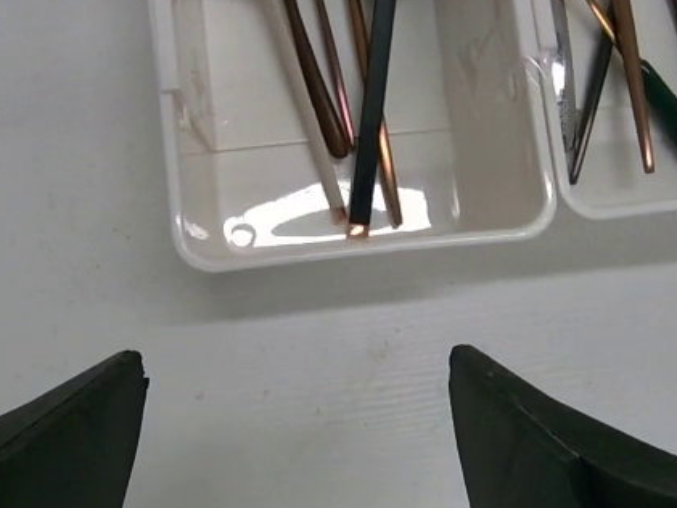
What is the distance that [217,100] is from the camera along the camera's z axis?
325 millimetres

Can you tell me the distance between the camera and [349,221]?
317 millimetres

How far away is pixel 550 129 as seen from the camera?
0.803ft

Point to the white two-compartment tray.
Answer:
[372,245]

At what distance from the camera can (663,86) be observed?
33.3cm

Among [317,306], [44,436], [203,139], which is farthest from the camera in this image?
[317,306]

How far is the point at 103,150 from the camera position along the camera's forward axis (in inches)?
12.57

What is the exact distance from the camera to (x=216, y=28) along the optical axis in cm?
32.9

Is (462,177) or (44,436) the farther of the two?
(462,177)

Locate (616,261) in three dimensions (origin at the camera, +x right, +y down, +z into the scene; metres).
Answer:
(0.144, 0.004, 0.334)

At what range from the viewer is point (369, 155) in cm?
31.6

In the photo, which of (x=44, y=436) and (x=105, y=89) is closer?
(x=44, y=436)

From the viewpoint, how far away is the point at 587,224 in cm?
33.4

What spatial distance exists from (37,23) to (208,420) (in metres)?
0.221

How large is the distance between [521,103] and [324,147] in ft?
0.355

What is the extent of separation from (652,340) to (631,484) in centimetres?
29.5

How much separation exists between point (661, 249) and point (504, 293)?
0.088m

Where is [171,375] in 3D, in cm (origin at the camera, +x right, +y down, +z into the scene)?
(-8.3, 6.0, 30.9)
